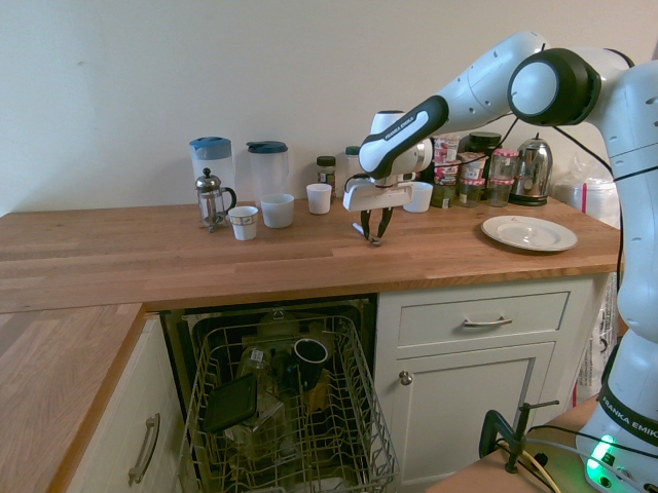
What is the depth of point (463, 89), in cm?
73.1
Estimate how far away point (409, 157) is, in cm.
91.0
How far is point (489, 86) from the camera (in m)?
0.687
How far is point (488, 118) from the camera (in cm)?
74.2
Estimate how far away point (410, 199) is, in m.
1.126
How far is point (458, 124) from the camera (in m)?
0.761
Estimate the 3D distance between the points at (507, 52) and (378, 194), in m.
0.486
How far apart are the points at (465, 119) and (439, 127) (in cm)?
4.7
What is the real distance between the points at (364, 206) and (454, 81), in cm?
40.7
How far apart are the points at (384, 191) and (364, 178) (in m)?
0.069
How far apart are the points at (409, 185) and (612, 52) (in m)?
0.553
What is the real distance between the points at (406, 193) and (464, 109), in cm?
38.8
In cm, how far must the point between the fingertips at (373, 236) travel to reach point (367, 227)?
5.1
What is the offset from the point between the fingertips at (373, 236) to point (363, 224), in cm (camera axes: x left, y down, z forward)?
3.2, -3.3, -3.5
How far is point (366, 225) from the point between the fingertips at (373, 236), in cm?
5.8
